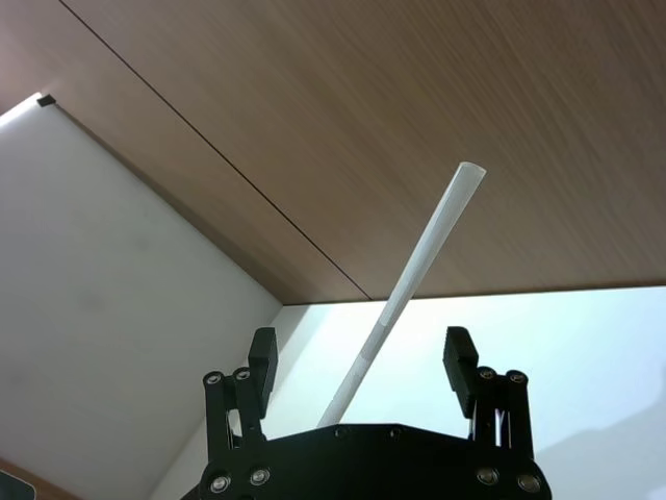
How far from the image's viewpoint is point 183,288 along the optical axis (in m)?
0.892

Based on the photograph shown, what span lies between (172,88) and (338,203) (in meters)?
0.268

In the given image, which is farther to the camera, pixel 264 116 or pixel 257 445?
pixel 264 116

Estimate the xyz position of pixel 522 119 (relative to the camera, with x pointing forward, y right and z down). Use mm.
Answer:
(322, 149, -104)

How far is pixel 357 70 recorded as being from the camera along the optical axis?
36.7 cm

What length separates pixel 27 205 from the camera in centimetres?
75.1

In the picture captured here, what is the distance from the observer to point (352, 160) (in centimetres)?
46.8

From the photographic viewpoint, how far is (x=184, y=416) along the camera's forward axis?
88.4 cm

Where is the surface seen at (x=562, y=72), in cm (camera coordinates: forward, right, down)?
(28.0, 15.8, -12.3)

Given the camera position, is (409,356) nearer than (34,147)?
Yes

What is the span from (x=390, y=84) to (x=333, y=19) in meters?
0.072

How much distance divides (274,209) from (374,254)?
0.585 ft

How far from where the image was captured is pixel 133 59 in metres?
0.532

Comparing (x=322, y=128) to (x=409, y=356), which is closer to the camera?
(x=322, y=128)

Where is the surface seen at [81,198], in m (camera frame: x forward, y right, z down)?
(0.797, -0.497, -0.102)

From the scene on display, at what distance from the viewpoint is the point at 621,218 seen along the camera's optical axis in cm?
34.4

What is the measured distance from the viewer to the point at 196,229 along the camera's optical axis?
91.2cm

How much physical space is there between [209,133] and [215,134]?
0.012 meters

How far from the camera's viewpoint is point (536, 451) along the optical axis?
351 millimetres

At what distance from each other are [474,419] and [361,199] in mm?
398

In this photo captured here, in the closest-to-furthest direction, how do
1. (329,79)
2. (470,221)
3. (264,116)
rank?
(329,79) < (470,221) < (264,116)

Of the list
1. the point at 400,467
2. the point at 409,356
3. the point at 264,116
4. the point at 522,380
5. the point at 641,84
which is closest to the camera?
the point at 400,467

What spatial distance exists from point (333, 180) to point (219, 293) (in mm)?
528
